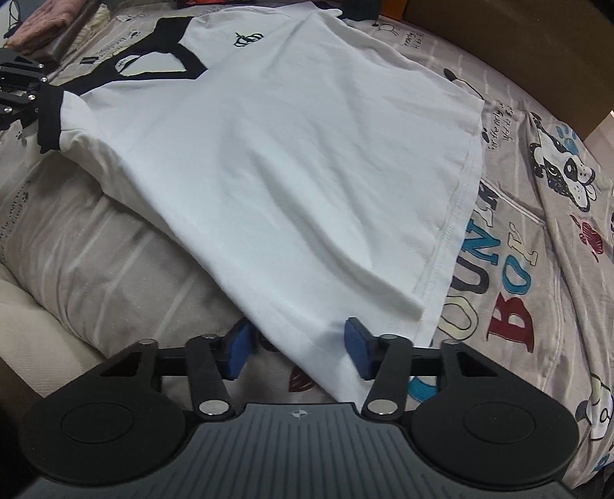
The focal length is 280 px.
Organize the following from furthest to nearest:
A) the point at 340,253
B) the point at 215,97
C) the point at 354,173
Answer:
the point at 215,97 > the point at 354,173 > the point at 340,253

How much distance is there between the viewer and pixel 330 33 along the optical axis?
0.260 meters

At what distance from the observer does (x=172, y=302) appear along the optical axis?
6.49 inches

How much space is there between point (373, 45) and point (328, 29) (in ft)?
0.185

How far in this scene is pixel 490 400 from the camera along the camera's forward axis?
0.168 feet

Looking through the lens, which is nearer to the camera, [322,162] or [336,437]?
[336,437]

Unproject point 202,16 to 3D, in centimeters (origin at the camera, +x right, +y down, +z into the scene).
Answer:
(-13.7, -34.9, 29.3)

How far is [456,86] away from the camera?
10.15 inches

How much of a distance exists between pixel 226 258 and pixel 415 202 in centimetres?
13.9

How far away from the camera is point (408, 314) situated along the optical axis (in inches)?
6.56

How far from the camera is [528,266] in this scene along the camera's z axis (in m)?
0.188

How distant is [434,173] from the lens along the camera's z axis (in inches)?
8.26

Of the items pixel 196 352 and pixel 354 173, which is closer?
pixel 196 352

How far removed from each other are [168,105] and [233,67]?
79 mm

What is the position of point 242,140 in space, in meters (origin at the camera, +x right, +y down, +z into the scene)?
(-0.042, -0.090, 0.209)

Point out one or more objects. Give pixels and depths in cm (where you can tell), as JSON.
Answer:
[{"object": "printed quilt", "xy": [556, 191]}, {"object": "shirt", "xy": [276, 153], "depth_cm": 20.5}]

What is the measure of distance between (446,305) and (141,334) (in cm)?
19.9

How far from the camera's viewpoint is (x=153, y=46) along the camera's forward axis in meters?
0.282
